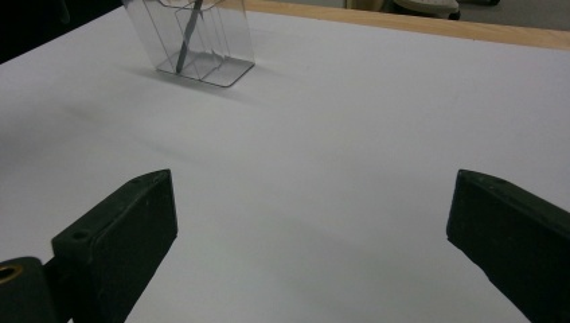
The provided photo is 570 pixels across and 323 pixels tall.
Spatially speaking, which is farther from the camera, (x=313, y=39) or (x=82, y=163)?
(x=313, y=39)

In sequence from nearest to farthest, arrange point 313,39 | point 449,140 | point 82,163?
point 449,140 → point 82,163 → point 313,39

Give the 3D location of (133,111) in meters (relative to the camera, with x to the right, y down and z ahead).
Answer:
(-0.167, -0.056, 0.323)

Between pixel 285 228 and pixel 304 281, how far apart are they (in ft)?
0.129

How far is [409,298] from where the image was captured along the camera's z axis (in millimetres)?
166

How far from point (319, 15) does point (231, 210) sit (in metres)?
0.394

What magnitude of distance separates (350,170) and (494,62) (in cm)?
21.8

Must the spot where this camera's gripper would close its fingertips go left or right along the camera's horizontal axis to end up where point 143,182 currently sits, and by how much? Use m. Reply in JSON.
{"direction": "left", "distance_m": 0.047}

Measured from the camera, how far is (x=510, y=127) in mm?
244

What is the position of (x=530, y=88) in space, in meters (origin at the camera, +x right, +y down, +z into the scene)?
(0.232, -0.069, 0.274)

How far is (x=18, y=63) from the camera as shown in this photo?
0.440 m

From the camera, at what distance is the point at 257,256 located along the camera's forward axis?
193 mm

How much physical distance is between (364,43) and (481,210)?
0.331 meters

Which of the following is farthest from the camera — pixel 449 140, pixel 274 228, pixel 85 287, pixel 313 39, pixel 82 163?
pixel 313 39

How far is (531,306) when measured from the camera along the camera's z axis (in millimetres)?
69

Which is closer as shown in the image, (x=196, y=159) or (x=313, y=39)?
(x=196, y=159)

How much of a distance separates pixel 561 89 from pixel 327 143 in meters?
0.224

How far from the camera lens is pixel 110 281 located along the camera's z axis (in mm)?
61

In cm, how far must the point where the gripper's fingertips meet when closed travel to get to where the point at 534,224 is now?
6.7

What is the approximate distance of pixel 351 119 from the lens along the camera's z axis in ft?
0.899

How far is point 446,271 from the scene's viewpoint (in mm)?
173

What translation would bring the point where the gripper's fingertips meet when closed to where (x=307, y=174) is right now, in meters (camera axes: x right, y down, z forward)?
(0.009, 0.004, 0.123)

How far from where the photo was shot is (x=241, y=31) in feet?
1.037

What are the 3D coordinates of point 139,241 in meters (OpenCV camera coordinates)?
(-0.035, 0.020, 0.071)

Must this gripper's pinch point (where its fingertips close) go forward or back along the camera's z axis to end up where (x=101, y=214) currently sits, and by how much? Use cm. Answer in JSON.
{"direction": "back", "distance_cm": 4.8}

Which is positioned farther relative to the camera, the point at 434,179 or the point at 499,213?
the point at 434,179

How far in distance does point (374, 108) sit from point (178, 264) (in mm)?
215
